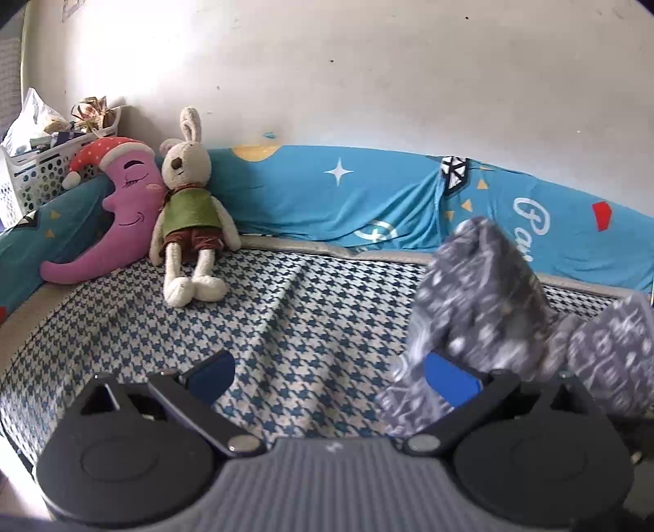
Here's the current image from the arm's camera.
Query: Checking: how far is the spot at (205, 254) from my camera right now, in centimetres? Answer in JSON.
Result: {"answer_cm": 44.0}
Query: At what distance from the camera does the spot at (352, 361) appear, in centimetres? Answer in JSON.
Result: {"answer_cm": 33.3}
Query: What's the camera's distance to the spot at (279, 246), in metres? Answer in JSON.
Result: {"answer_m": 0.523}
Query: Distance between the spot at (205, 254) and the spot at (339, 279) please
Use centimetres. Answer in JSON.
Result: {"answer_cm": 21.0}
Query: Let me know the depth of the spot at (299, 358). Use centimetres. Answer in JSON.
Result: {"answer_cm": 33.8}
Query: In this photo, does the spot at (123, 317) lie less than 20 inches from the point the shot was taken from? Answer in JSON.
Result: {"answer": true}
